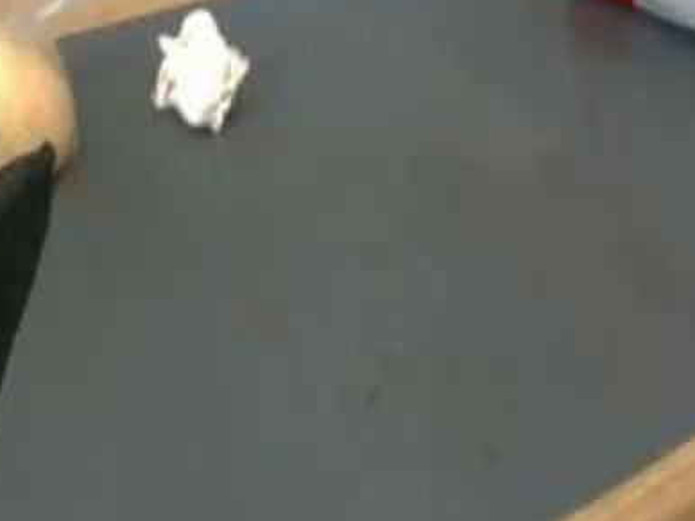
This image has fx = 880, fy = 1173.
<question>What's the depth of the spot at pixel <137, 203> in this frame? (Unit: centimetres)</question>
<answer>39.2 centimetres</answer>
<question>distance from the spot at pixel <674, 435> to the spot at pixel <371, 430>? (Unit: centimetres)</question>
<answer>9.7 centimetres</answer>
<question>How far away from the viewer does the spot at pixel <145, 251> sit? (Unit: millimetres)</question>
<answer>364 millimetres</answer>
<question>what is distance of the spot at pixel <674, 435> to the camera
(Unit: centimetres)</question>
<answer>28.4 centimetres</answer>
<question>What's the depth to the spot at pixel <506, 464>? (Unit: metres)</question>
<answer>0.277 metres</answer>
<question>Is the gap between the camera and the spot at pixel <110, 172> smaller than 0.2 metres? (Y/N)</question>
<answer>N</answer>
